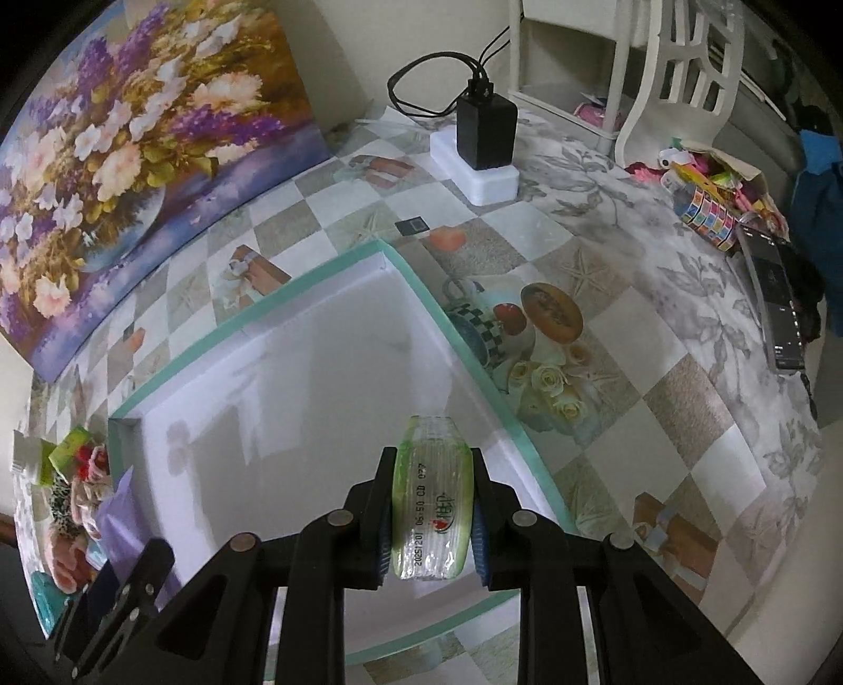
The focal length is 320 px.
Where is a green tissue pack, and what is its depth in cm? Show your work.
Pixel: (432, 501)
Edges: (392, 497), (474, 499)
Apparent span = √((474 - 392)² + (499 - 497)²) = 82 px
Actual span ≈ 2.4 cm
Distance = focal length · actual span / apparent span = 320 · 2.4 / 82 = 9.4 cm
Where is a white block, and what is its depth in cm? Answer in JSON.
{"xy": [488, 185], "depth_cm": 25.1}
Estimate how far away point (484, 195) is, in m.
0.258
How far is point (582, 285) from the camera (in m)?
0.225
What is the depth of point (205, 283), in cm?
26.1
